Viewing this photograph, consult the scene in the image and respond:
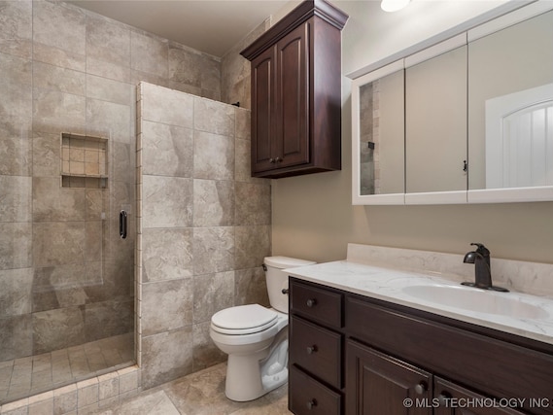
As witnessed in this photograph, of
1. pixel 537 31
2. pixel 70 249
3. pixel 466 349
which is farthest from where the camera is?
pixel 70 249

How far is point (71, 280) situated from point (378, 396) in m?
2.17

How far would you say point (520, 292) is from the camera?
120 cm

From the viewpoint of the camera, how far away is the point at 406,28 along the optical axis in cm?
163

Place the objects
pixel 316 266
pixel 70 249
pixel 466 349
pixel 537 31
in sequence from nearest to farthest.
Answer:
1. pixel 466 349
2. pixel 537 31
3. pixel 316 266
4. pixel 70 249

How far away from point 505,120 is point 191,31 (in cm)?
258

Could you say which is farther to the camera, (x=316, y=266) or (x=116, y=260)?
(x=116, y=260)

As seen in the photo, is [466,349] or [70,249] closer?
[466,349]

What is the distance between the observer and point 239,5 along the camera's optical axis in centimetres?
230

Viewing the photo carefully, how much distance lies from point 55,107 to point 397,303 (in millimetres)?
2551

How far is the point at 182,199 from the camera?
6.66 feet

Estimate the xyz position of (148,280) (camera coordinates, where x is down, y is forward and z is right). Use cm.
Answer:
(49, 188, -86)

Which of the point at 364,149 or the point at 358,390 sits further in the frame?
the point at 364,149

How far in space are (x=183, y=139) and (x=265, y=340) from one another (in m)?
1.47

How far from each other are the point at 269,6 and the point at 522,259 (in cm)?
243

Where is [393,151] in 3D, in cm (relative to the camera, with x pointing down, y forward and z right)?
(-32, 165, 67)

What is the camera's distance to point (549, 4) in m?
1.12

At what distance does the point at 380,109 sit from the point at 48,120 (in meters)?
2.30

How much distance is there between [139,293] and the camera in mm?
1867

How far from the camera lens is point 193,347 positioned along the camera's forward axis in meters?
2.07

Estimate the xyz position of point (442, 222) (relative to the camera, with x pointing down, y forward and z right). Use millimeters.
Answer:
(74, 1470, 845)

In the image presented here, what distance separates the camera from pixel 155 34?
2675mm

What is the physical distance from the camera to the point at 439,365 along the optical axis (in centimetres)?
97
